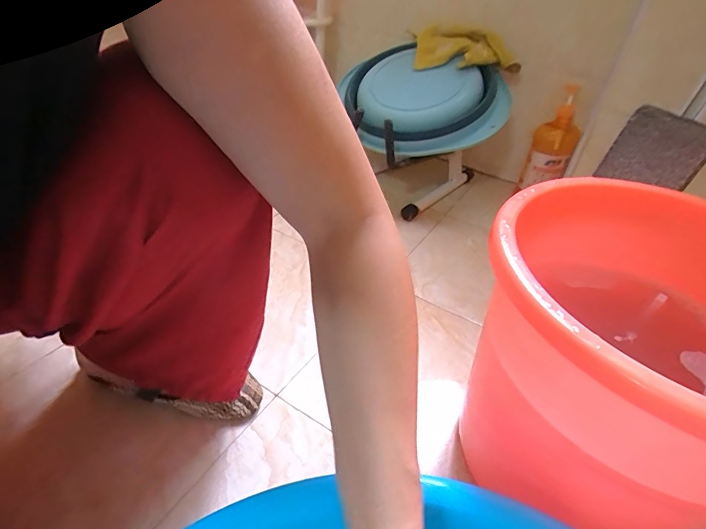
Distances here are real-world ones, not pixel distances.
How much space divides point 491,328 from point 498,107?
0.610 meters

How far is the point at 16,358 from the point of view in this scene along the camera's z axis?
56.5cm

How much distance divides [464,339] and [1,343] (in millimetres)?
672

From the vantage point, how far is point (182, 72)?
0.640ft

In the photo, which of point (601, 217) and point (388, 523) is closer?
point (388, 523)

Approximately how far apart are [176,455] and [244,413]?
88mm

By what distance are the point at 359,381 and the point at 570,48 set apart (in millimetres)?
919

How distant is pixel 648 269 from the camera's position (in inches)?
18.55

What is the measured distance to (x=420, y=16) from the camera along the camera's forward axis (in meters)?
0.974

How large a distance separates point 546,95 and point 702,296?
2.092 ft

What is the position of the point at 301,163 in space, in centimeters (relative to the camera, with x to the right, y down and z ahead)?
(-2.9, -5.6, 22.9)

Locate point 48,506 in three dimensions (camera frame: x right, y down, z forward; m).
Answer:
(-0.320, 0.256, 0.433)

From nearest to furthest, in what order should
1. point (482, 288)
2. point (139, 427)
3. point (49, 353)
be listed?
point (139, 427) < point (49, 353) < point (482, 288)

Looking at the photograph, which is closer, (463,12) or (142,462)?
(142,462)

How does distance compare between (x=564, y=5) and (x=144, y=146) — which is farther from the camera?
(x=564, y=5)

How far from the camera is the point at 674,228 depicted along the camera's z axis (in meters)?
0.441

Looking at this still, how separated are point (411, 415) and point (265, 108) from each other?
197mm

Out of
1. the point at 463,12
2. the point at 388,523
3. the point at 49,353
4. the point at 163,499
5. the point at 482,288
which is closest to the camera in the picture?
the point at 388,523

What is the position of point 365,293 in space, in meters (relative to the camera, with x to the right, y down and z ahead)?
(0.008, 0.019, 0.261)

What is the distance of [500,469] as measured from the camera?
41.4cm

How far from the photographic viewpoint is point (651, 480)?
11.20 inches

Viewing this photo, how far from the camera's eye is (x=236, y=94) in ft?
0.650

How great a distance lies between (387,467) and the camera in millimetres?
242
